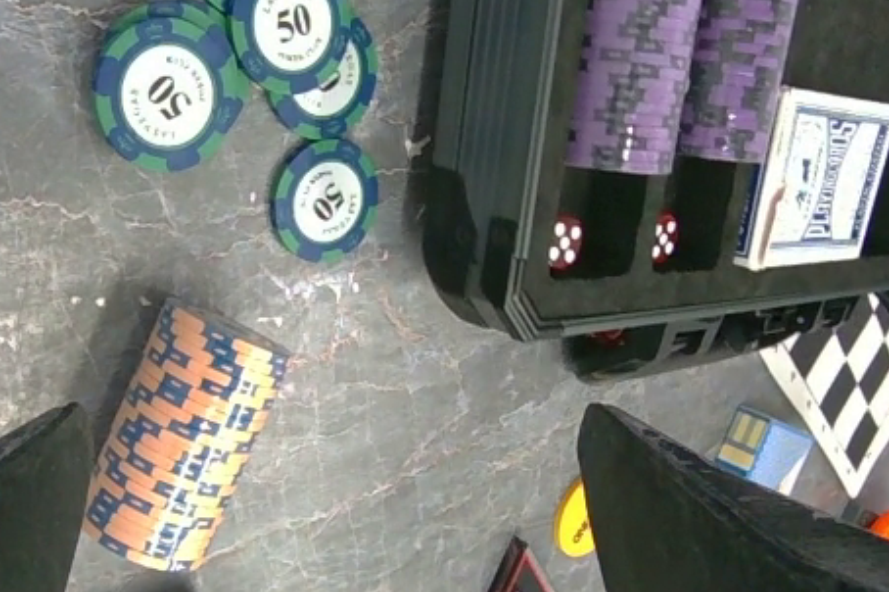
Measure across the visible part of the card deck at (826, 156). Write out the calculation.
Physical size: about 6.5 cm
Endpoints: (797, 264), (843, 97)
Apparent size = sqrt((843 - 797)^2 + (264 - 97)^2) = 173 px
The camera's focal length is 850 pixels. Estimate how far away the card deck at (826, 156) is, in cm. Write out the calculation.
Depth = focal length * physical size / apparent size = 850 * 6.5 / 173 = 31.9 cm
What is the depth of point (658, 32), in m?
0.236
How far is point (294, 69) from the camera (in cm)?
24.7
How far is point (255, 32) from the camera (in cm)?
23.6
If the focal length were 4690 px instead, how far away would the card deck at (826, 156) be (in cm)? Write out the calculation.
Depth = focal length * physical size / apparent size = 4690 * 6.5 / 173 = 176.2 cm
